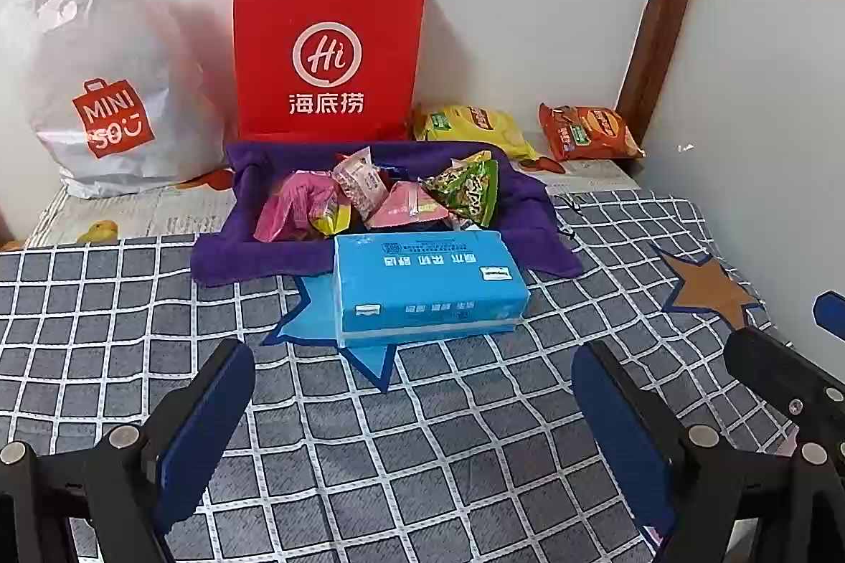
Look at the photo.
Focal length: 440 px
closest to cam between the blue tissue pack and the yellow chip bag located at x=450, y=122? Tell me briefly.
Going with the blue tissue pack.
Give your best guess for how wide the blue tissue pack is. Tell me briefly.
Something like 9.3 cm.
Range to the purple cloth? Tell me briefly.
38.5 cm, roughly.
